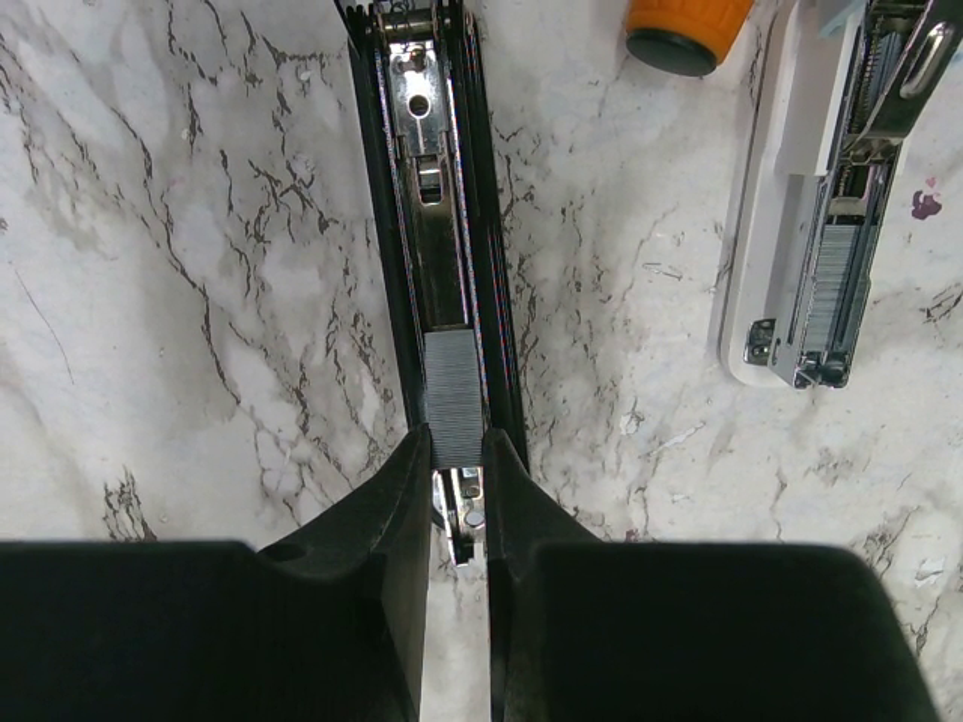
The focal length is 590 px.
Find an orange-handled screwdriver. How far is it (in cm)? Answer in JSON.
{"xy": [680, 36], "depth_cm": 12.6}
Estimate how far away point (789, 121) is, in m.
0.146
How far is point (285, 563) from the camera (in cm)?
6.8
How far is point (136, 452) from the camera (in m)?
0.186
